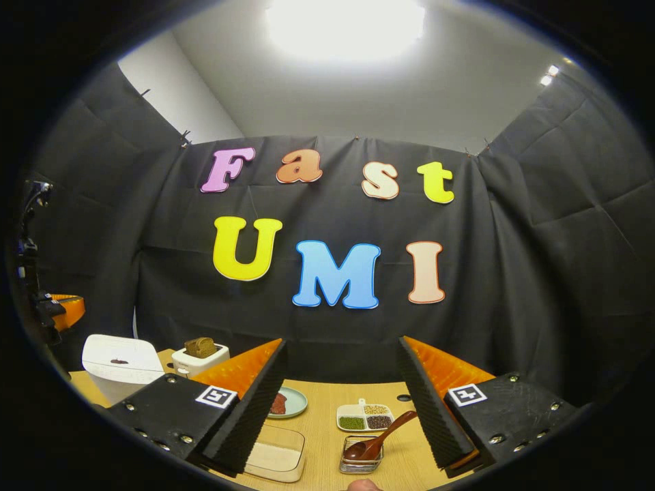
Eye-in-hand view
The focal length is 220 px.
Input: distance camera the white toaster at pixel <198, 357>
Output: approx. 0.491 meters
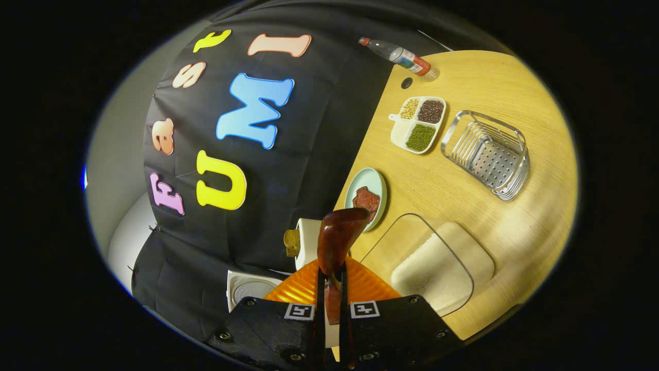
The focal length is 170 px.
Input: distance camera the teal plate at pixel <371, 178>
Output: approx. 0.501 meters
